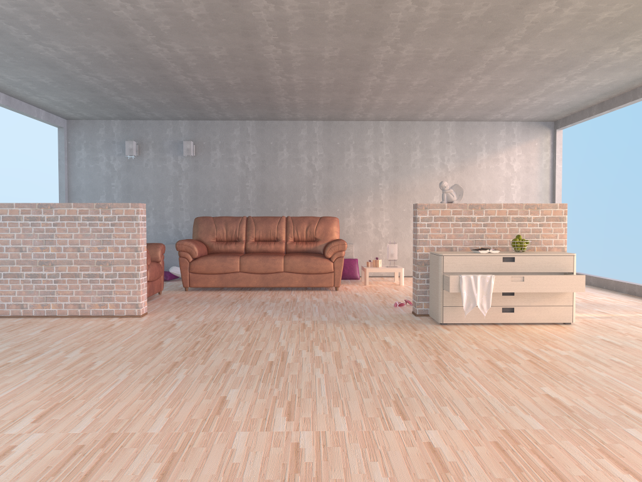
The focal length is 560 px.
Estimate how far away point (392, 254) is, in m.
7.883
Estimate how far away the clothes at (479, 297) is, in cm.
455.2
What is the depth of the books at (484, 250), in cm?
491.6
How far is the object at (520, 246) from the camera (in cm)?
498.2
